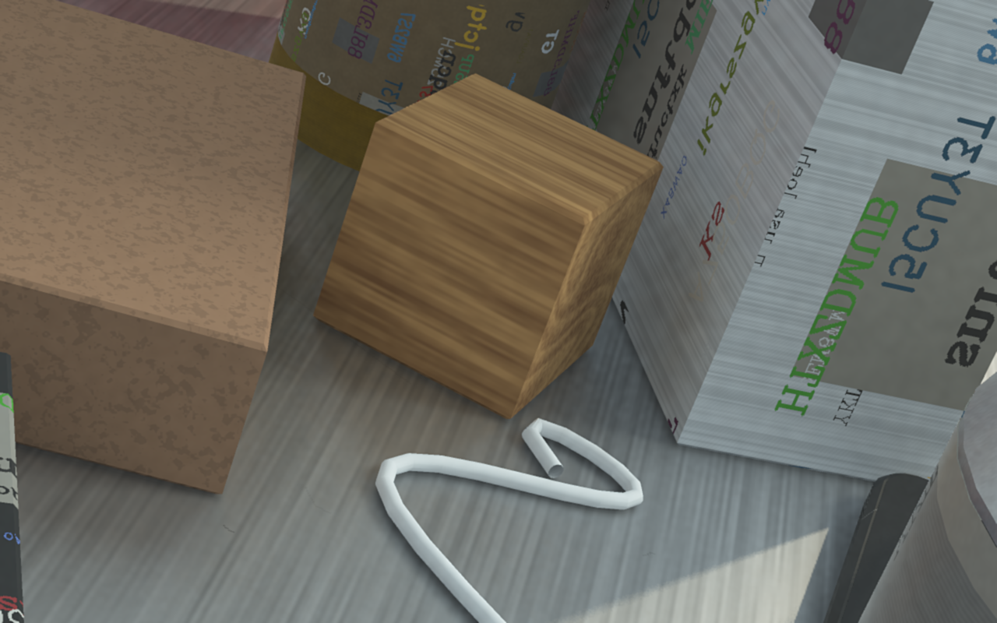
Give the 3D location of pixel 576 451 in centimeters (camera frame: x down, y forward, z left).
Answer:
(2.6, 37.7, -1.4)

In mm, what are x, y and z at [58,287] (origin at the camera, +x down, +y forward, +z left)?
(-4, 311, 67)

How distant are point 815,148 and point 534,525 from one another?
0.274ft

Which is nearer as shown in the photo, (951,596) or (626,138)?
(951,596)

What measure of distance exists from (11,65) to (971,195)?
17.7 centimetres

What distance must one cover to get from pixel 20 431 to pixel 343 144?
151 millimetres

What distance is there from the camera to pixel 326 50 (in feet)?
1.481

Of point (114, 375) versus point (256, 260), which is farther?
point (256, 260)

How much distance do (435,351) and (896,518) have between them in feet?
0.296

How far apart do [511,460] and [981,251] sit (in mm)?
96

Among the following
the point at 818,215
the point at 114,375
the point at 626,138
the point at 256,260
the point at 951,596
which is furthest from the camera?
the point at 626,138

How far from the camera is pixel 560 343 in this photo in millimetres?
388

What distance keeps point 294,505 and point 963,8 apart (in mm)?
143

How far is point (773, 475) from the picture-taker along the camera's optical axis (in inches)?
15.57

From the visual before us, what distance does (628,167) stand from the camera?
1.280ft

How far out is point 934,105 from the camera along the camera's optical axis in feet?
1.198

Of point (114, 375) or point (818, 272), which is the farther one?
point (818, 272)

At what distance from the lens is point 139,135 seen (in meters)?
0.367

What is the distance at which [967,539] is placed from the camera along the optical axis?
0.145m

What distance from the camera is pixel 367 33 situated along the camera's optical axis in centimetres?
44.5

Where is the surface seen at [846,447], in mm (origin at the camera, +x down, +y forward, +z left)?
(26, 400, -68)

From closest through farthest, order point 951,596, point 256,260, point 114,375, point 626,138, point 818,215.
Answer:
point 951,596
point 114,375
point 256,260
point 818,215
point 626,138

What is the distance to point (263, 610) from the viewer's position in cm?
30.7
